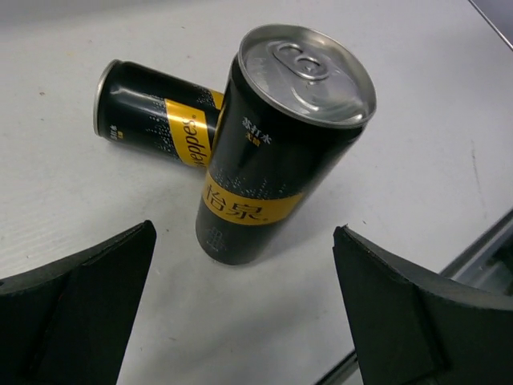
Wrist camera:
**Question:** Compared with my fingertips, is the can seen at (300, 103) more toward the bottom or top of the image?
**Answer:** The can seen at (300, 103) is nearer the top of the image than the fingertips.

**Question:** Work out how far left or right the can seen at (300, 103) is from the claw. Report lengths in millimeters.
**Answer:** It comes to 21 mm to the right.

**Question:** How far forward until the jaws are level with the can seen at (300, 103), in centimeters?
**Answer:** Around 0.9 cm forward.

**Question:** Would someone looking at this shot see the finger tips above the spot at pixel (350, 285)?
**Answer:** Yes.

